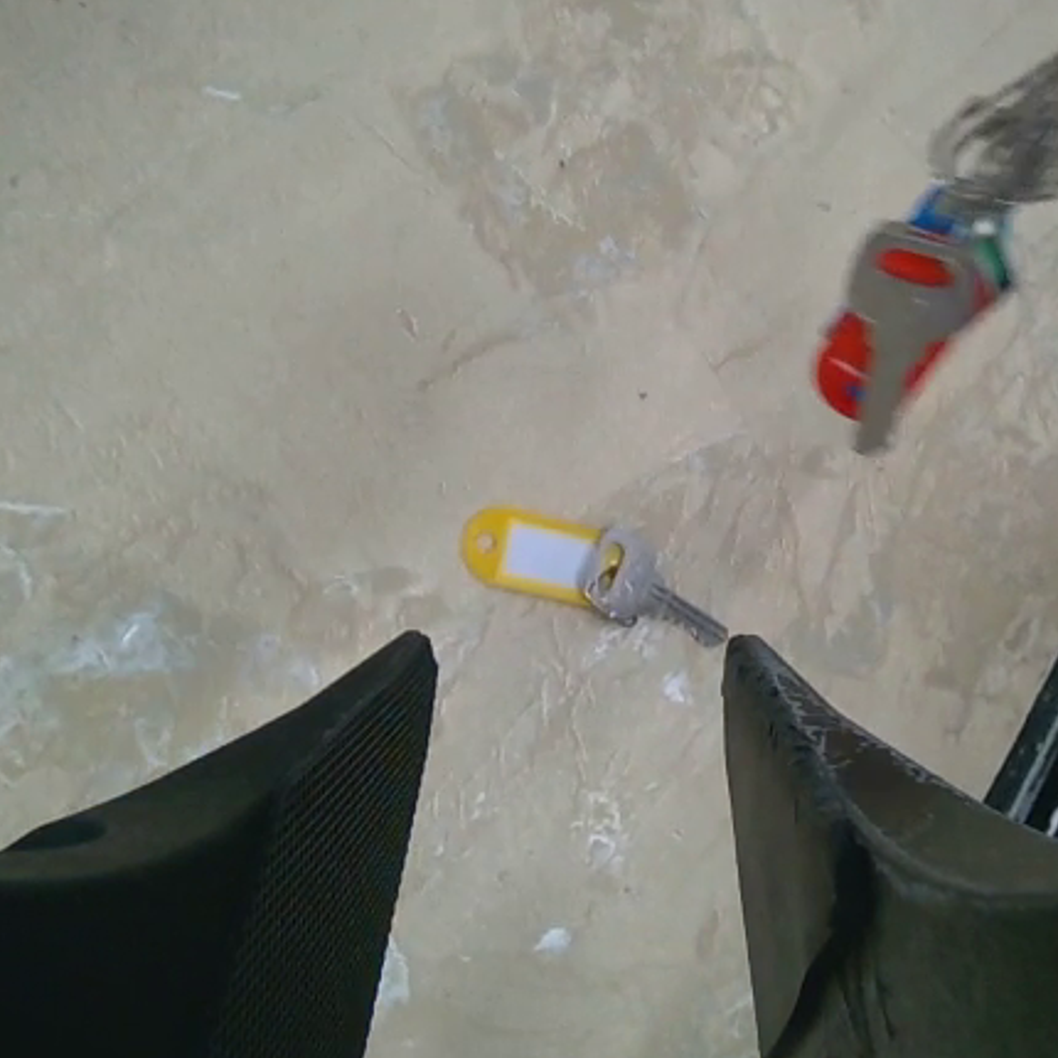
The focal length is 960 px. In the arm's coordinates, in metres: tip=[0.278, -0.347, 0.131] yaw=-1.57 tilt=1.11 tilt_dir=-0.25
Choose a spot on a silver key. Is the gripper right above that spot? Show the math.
Silver key: pixel (623, 581)
Where the gripper would land: (396, 678)
Gap right in the picture ≈ 0.063 m
Gap up in the picture ≈ 0.028 m
Picture right, in the arm's axes = (cos(yaw), sin(yaw)) = (cos(-1.57), sin(-1.57)) = (0.001, -1.000)
Picture up, in the arm's axes = (-sin(yaw), cos(yaw)) = (1.000, 0.001)
Move = gap right * picture right + gap up * picture up = 0.063 * (0.001, -1.000) + 0.028 * (1.000, 0.001) = (0.028, -0.063) m
Goal = tip + move = (0.278, -0.347) + (0.028, -0.063) = (0.306, -0.410) m
Length of the move = sqrt(0.028^2 + (-0.063)^2) = 0.069 m
Lined up (within 0.02 m)? 0.069 >= 0.02, so no
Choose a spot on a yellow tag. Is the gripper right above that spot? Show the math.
Yellow tag: pixel (530, 552)
Where the gripper would land: (396, 678)
Gap right in the picture ≈ 0.034 m
Gap up in the picture ≈ 0.035 m
Picture right, in the arm's axes = (cos(yaw), sin(yaw)) = (cos(-1.57), sin(-1.57)) = (0.001, -1.000)
Picture up, in the arm's axes = (-sin(yaw), cos(yaw)) = (1.000, 0.001)
Move = gap right * picture right + gap up * picture up = 0.034 * (0.001, -1.000) + 0.035 * (1.000, 0.001) = (0.035, -0.034) m
Goal = tip + move = (0.278, -0.347) + (0.035, -0.034) = (0.313, -0.381) m
Length of the move = sqrt(0.035^2 + (-0.034)^2) = 0.049 m
Lined up (within 0.02 m)? 0.049 >= 0.02, so no
